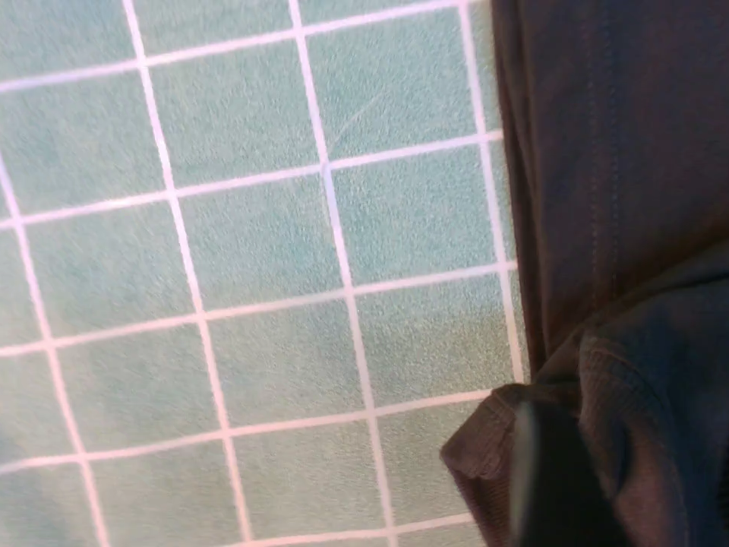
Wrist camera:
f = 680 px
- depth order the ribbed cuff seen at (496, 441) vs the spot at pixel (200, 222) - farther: The spot at pixel (200, 222)
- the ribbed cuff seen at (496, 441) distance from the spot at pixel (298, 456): 73 mm
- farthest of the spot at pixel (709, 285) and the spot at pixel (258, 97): The spot at pixel (258, 97)
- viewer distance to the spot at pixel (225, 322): 211 mm
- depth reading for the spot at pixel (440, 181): 199 mm
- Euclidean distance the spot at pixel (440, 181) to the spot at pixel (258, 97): 58 mm
